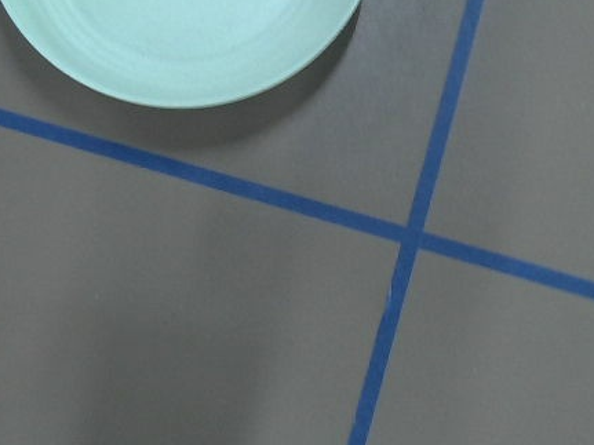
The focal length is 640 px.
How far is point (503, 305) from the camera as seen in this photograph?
377 mm

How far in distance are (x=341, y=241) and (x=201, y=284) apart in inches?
3.40

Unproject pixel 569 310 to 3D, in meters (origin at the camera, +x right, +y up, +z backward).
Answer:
(0.160, -0.052, -0.378)

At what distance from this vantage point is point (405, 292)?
0.377 metres

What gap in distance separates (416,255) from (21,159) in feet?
0.802

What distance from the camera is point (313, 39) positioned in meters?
0.378

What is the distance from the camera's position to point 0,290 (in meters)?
0.369

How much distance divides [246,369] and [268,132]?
142 millimetres

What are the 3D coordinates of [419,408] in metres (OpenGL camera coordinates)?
(0.071, -0.108, -0.367)

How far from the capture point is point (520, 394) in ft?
1.214

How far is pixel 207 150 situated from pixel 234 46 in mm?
65

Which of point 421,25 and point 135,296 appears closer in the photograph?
point 135,296

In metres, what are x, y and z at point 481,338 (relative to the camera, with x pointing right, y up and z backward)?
(0.108, -0.068, -0.374)

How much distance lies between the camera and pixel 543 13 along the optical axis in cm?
40.5

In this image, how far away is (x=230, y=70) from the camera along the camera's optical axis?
1.249ft

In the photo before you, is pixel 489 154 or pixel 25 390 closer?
pixel 25 390

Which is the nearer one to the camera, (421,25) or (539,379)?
(539,379)

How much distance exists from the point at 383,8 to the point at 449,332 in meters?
0.201

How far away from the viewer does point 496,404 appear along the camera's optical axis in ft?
1.210

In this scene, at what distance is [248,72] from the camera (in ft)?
1.242

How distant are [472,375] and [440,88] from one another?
173mm
